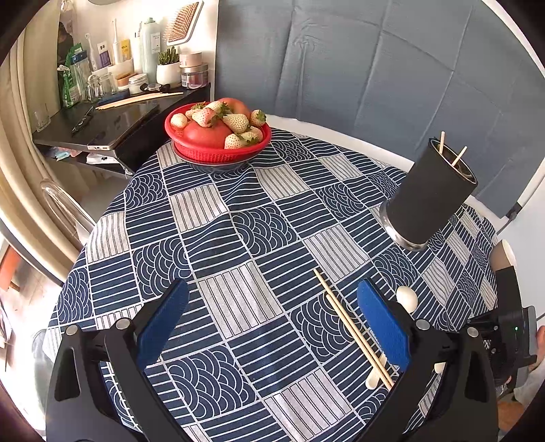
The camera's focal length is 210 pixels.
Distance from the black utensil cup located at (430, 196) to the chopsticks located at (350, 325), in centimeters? roughly 20.9 centimeters
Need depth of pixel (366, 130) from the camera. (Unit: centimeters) roughly 47.4 centimeters
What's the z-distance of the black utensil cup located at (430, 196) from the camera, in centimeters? roughly 23.5 centimeters
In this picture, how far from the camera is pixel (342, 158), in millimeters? roughly 428 millimeters
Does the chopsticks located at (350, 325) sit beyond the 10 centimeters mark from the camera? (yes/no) yes
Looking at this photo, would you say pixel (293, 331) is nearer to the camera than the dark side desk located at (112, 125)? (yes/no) yes
